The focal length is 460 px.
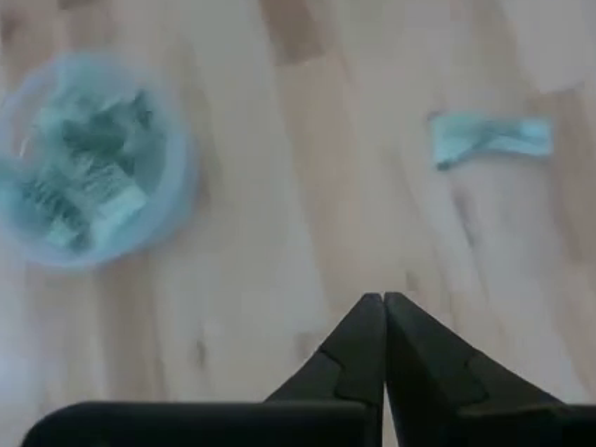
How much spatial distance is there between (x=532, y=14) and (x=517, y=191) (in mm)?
99

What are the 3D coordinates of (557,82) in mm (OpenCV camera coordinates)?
(136, -74, 227)

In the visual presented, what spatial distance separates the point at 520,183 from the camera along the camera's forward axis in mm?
223

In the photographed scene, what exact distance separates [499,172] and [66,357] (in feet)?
0.852

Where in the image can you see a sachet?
[491, 138]

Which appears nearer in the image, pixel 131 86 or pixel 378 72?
pixel 131 86

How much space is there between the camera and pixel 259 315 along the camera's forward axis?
0.806 feet

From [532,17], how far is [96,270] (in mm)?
282

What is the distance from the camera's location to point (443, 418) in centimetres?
6.0

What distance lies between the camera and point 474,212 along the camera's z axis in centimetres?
22.7

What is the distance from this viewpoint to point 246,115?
267 millimetres

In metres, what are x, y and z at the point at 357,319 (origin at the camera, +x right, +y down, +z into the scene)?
(0.012, 0.019, 0.087)

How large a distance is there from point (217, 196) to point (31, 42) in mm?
170

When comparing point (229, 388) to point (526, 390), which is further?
point (229, 388)

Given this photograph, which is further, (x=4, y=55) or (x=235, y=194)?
(x=4, y=55)

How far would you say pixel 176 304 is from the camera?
0.847 ft

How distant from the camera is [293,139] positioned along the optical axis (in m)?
0.257

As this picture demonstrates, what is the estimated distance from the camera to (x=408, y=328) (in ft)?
0.270
